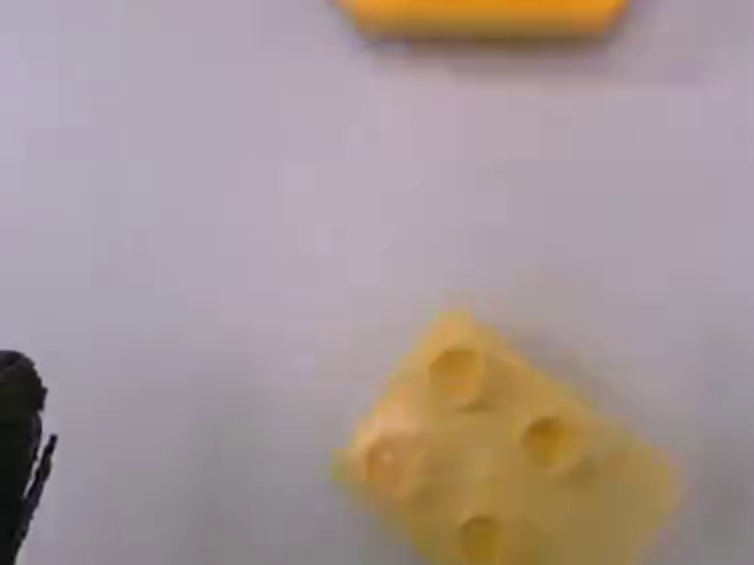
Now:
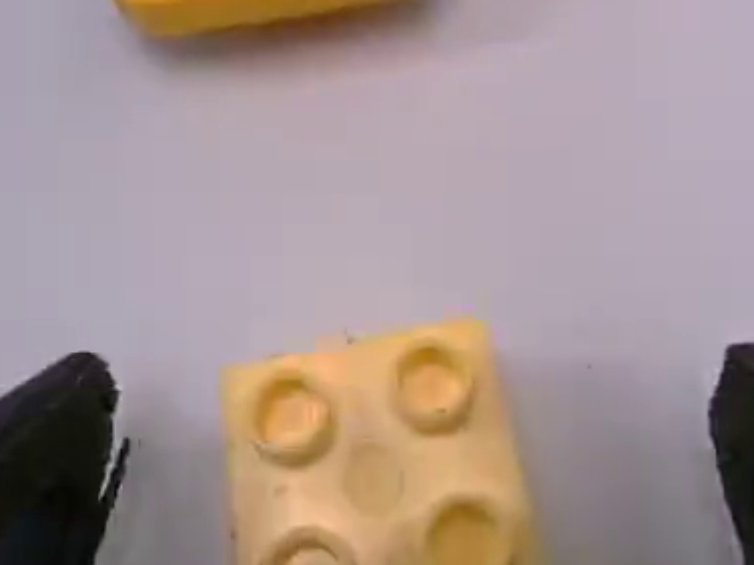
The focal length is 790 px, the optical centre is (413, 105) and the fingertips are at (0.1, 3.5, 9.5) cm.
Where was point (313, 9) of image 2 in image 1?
[509, 34]
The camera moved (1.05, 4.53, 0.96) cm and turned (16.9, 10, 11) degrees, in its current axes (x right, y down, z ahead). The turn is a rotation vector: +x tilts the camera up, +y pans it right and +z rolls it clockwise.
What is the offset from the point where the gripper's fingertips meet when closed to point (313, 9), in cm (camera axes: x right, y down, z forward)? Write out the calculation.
In image 1: (509, 34)
Lens distortion: small
With the camera's turn undone = (509, 34) rotated by (-16.9, -10, -11) degrees = (378, 264)
Parallax in y = 264 − 9 = 255 px
Pixels from centre = 264 − 105 = 159 px
Depth = (focal length × move down − pixels from centre × move ahead) ÷ parallax = (790 × 4.53 − 159 × 0.96) ÷ 255 = (3578.7 − 152.64) ÷ 255 = 3426.06 ÷ 255 = 13.4 cm
Right of the camera = (x − centre x) × depth ÷ focal length = (313 − 413) × 13.4 ÷ 790 = -1.7 cm
Down from the camera = (y − centre y) × depth ÷ focal length = (9 − 105) × 13.4 ÷ 790 = -1.6 cm
Offset = (right, down, depth) − fingertips = (-1.7, -1.6, 13.4) − (0.1, 3.5, 9.5) = (-1.8, -5.1, 3.9) cm
Between the fingers? no
